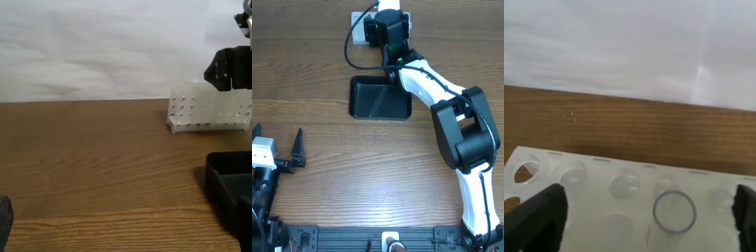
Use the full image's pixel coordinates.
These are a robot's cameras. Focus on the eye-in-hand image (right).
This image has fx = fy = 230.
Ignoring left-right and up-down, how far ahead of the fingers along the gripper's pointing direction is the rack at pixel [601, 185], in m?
Still 0.029 m.
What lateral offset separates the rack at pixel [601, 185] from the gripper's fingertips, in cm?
Just about 2.9 cm left.
